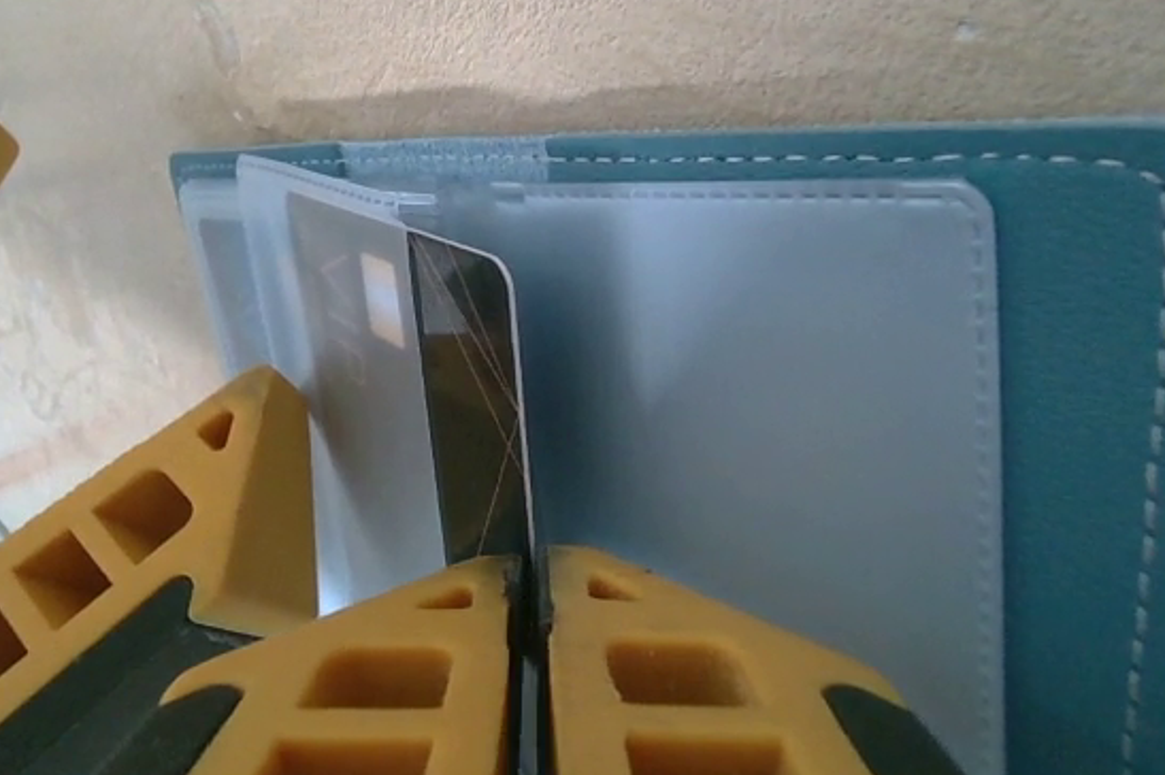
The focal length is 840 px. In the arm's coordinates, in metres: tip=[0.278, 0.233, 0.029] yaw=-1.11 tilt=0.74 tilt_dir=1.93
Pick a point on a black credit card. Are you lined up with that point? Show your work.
Black credit card: at (469, 399)
Spot straight below the gripper: (606, 531)
Offset right in the picture ≈ -0.016 m
Offset up in the picture ≈ 0.016 m
Picture right, in the arm's axes = (cos(yaw), sin(yaw)) = (cos(-1.11), sin(-1.11)) = (0.445, -0.896)
Picture up, in the arm's axes = (-sin(yaw), cos(yaw)) = (0.896, 0.445)
Move = offset right × picture right + offset up × picture up = -0.016 × (0.445, -0.896) + 0.016 × (0.896, 0.445) = (0.007, 0.021) m
Target = tip + move = (0.278, 0.233) + (0.007, 0.021) = (0.285, 0.254) m
Distance to move = √(0.007² + 0.021²) = 0.022 m
Lined up (within 0.02 m)? 0.022 ≥ 0.02, so no
